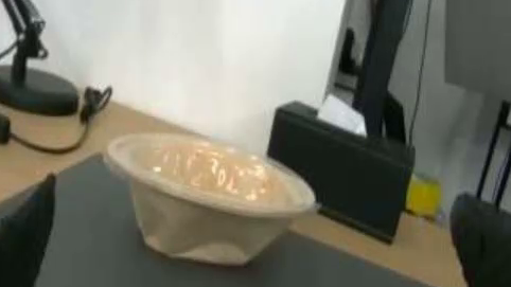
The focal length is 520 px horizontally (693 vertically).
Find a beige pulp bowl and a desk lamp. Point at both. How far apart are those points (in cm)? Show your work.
Beige pulp bowl: at (213, 202), depth ≈ 45.3 cm
Desk lamp: at (37, 91), depth ≈ 79.0 cm
Gap across the image ≈ 29.6 cm
Depth gap = 79.0 - 45.3 = 33.7 cm
Straight-line distance = √(gap across the image² + depth gap²) = √(29.6² + 33.7²) = 44.9 cm
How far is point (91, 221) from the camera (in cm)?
53.7
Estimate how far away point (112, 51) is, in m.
0.980
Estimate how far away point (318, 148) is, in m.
0.729
